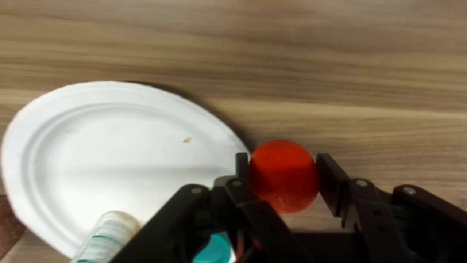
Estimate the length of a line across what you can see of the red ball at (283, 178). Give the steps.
Actual size ~ 4.3 cm
Endpoints: (279, 140), (287, 213)
Size in the image = sqrt((287 - 279)**2 + (213 - 140)**2) = 73 px
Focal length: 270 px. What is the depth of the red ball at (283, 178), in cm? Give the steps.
Depth = focal length * actual size / size in the image = 270 * 4.3 / 73 = 15.9 cm
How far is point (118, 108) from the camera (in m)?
0.206
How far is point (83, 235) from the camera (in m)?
0.260
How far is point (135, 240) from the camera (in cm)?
8.9
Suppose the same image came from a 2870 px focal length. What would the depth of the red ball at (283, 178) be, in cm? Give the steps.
Depth = focal length * actual size / size in the image = 2870 * 4.3 / 73 = 169.1 cm
